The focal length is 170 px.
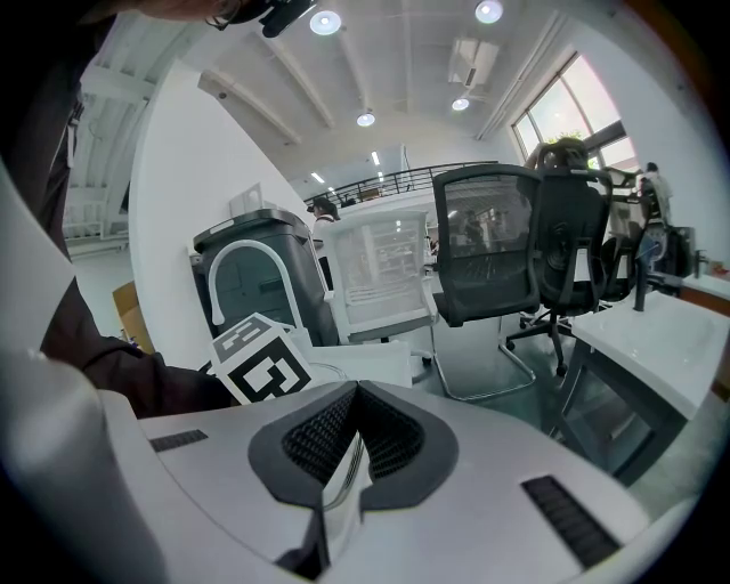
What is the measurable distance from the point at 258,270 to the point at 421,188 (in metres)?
6.018

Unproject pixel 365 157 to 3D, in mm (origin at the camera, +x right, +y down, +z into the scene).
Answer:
(188, -4446, 4623)

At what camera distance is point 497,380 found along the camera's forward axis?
745 millimetres

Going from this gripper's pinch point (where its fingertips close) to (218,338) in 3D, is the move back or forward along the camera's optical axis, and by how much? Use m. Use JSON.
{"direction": "forward", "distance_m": 0.035}

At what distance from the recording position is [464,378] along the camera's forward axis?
2.800 ft

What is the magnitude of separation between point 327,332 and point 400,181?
19.577 ft

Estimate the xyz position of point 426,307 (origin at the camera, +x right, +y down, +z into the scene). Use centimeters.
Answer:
(32.6, 5.2, 81.4)

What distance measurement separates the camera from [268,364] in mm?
125

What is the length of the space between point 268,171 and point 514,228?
339.6 cm

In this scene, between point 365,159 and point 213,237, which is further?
point 365,159

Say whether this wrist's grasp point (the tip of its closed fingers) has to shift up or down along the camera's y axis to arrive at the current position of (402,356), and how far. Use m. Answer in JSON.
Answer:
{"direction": "down", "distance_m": 0.089}

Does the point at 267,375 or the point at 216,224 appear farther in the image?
the point at 216,224

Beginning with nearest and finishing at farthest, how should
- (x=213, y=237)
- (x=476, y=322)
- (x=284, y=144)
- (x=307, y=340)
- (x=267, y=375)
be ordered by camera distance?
(x=267, y=375) < (x=307, y=340) < (x=213, y=237) < (x=476, y=322) < (x=284, y=144)

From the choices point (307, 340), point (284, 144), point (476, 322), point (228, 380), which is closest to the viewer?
point (228, 380)

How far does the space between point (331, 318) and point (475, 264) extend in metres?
0.805

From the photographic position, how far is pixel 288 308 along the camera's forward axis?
2.386ft

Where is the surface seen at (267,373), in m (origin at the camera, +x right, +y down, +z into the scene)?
(-0.074, 0.062, 0.123)

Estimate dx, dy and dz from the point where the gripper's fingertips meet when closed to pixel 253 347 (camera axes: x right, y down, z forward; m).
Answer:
(-0.077, -0.013, 0.015)

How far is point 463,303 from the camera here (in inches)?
25.54

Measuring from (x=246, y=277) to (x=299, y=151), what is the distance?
6000 mm

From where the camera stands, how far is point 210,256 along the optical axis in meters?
0.663

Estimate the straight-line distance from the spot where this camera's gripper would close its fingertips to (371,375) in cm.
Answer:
28.6

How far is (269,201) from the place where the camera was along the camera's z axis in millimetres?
2254

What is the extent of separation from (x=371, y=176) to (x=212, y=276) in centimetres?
611.2

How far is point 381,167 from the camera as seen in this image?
15.824ft

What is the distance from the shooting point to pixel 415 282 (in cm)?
82.6

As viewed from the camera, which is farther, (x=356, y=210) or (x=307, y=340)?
(x=356, y=210)
